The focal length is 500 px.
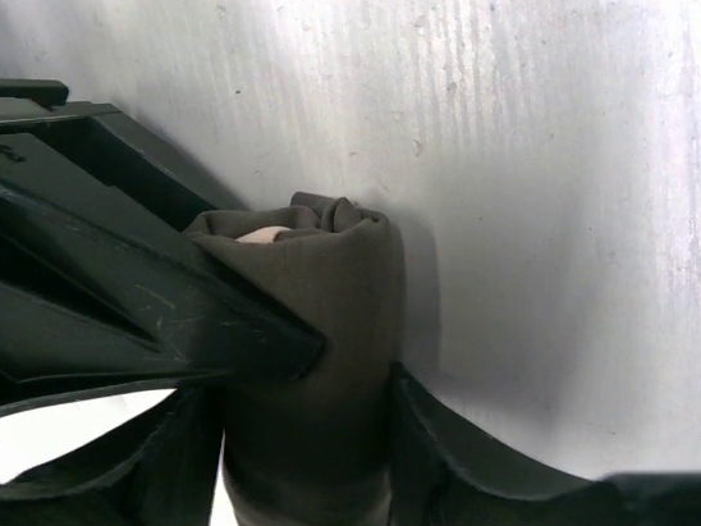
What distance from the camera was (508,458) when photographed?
77 millimetres

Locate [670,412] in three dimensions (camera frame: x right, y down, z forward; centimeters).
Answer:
(7.7, 3.6, 12.0)

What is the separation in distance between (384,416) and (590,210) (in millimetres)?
69

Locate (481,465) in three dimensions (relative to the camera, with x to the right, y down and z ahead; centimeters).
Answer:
(1.9, 3.0, 7.3)

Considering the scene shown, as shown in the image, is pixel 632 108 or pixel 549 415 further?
pixel 549 415

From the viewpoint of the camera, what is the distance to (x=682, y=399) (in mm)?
118

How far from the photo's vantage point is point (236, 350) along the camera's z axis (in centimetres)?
10.7

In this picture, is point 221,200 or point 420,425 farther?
point 221,200

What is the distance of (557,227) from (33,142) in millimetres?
115

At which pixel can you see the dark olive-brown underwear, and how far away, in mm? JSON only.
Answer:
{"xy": [357, 297], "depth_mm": 113}

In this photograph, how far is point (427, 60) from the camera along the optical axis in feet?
0.383

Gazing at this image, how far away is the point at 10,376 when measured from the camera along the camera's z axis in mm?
114

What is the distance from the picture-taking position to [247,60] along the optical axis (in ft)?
0.446

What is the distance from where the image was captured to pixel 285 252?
0.358 feet

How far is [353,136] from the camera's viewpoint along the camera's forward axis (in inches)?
5.15

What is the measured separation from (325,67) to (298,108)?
1.3cm

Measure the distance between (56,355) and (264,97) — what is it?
8.3cm
